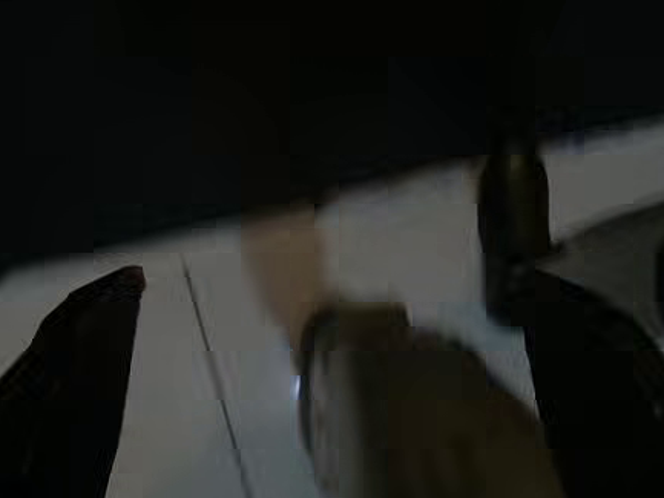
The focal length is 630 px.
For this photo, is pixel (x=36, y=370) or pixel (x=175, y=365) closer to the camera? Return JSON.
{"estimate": "pixel (x=36, y=370)"}

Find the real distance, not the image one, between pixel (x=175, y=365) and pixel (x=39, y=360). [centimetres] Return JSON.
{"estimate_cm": 56.3}

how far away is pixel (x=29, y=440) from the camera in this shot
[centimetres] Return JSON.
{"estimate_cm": 7.0}

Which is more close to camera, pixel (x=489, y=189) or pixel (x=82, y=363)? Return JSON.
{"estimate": "pixel (x=82, y=363)"}

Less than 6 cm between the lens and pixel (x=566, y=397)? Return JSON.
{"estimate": false}

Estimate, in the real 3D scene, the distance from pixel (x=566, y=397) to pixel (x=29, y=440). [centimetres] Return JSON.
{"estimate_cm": 7.3}

